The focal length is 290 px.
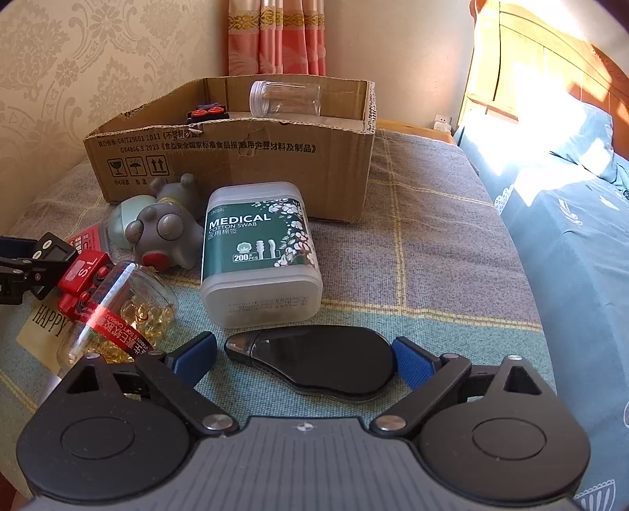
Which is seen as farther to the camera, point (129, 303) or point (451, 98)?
point (451, 98)

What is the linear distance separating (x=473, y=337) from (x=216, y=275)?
0.158 meters

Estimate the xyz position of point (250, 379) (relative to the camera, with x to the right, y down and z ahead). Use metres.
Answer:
(-0.028, 0.055, 0.139)

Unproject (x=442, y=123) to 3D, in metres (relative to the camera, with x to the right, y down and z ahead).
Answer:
(0.695, -0.742, 1.230)

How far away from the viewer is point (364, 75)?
3.780 feet

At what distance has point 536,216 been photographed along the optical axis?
0.553 metres

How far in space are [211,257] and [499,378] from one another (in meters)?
0.137

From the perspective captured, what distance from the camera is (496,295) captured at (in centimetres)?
18.5

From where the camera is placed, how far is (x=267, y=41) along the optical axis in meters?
0.667

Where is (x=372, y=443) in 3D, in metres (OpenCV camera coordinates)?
(0.013, 0.035, 0.050)

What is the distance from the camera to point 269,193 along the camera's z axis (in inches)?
7.11

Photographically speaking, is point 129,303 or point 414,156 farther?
point 414,156

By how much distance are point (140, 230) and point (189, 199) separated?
4.7cm

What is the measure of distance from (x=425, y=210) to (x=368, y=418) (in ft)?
0.646

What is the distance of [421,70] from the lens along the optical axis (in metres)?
1.076

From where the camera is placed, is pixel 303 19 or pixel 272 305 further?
pixel 303 19

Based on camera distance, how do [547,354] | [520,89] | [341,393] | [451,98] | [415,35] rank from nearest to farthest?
1. [341,393]
2. [547,354]
3. [520,89]
4. [415,35]
5. [451,98]

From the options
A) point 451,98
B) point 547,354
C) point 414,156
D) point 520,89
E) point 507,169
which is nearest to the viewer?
point 547,354

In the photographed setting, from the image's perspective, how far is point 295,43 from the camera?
0.786 meters

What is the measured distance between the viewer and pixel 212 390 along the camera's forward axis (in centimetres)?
13.7

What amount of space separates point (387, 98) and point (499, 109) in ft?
1.823

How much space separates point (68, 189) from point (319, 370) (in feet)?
1.150

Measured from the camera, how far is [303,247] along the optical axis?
0.151 metres
